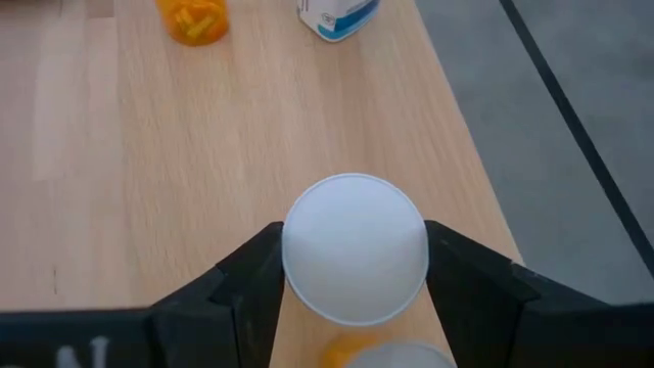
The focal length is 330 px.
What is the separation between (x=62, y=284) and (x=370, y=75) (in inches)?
11.54

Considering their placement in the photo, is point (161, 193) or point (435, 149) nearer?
point (161, 193)

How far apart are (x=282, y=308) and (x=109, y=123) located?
0.936ft

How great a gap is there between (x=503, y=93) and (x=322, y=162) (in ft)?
4.319

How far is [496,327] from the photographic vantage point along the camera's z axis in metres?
0.069

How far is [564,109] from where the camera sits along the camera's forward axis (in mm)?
1248

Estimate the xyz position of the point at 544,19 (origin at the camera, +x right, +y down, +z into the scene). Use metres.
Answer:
(0.939, -0.711, 1.414)

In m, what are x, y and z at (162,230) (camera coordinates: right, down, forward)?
(-0.072, 0.020, 0.147)

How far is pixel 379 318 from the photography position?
0.085 meters

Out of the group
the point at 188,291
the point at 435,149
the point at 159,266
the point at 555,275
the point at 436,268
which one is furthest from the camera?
the point at 555,275

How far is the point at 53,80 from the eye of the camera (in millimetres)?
332

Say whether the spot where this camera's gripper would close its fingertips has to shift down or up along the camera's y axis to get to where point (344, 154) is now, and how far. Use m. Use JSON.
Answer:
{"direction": "up", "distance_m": 0.034}

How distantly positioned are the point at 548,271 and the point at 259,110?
3.785 feet

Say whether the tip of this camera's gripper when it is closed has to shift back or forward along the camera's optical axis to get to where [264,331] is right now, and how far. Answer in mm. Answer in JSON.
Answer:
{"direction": "back", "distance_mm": 31}

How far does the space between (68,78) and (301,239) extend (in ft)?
1.227

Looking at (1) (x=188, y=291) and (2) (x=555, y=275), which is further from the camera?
(2) (x=555, y=275)

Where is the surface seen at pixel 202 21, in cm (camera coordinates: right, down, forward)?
(-6.8, -9.1, 18.3)

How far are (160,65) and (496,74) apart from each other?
1379 mm

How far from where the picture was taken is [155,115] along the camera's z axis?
0.166 meters

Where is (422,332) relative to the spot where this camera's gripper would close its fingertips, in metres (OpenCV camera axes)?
(0.033, 0.048, 0.040)

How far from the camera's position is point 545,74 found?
1297 millimetres

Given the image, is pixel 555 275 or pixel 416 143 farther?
pixel 555 275

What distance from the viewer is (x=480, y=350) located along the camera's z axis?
0.245 feet

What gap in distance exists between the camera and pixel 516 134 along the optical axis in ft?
3.903

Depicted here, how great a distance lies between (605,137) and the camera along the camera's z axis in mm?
1225

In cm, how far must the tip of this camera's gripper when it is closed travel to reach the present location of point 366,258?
2.1

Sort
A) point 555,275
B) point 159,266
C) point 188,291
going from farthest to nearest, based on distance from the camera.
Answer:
point 555,275
point 159,266
point 188,291
